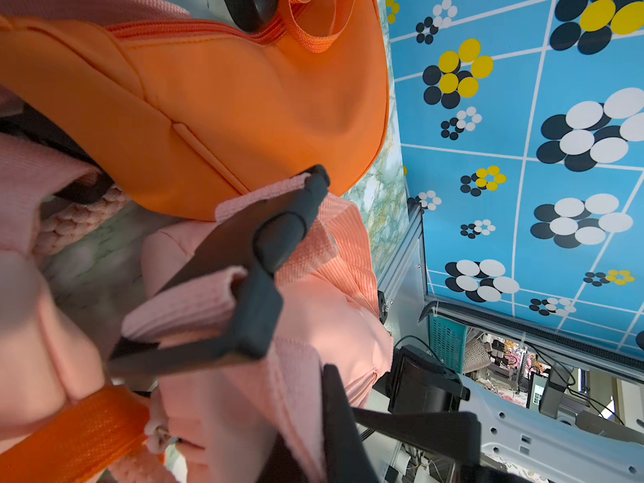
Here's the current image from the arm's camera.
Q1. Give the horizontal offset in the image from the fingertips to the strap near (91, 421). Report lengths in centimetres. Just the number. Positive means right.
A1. -8.5

